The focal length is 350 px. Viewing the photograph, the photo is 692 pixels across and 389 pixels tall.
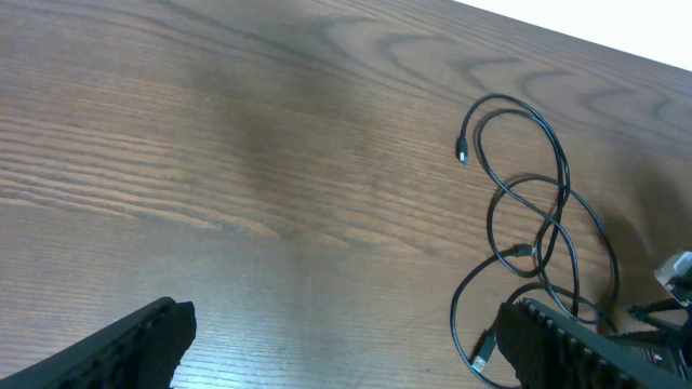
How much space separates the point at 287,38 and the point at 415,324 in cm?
35.7

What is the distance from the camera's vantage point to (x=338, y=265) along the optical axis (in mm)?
373

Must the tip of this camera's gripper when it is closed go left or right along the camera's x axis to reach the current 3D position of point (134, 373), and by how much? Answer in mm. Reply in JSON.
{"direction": "left", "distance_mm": 47}

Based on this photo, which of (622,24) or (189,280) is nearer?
(189,280)

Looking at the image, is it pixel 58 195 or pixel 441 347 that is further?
pixel 441 347

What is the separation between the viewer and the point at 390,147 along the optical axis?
41.5 cm

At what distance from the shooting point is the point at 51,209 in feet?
1.05

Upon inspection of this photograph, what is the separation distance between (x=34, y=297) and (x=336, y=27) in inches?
16.29

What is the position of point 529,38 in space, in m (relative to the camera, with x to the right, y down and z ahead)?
(0.261, -0.226, 0.504)

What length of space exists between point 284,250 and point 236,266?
50mm

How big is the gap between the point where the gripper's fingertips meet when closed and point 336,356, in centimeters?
29.0

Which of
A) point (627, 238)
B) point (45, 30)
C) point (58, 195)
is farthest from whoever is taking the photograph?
point (627, 238)

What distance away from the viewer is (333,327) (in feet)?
1.18

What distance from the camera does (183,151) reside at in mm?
358

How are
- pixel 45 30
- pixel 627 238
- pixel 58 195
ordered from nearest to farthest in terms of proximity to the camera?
pixel 58 195, pixel 45 30, pixel 627 238

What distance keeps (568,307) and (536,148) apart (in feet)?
0.67

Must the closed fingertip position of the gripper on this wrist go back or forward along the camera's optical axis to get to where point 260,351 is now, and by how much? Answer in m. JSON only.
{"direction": "forward", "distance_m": 0.243}

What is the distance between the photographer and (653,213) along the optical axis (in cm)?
49.5

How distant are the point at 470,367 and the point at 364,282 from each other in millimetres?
152

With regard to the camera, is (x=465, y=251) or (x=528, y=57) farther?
(x=528, y=57)

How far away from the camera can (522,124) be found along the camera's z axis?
1.539 ft

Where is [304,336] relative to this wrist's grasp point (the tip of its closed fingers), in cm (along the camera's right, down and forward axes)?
(-4.3, 10.8, 25.5)

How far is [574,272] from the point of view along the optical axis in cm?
44.2

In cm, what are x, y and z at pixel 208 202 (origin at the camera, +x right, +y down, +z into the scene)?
(-14.2, 0.8, 35.4)

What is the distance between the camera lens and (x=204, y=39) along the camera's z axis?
38.7 cm

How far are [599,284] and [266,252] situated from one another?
1.380ft

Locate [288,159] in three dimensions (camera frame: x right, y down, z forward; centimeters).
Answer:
(-6.6, -3.9, 38.2)
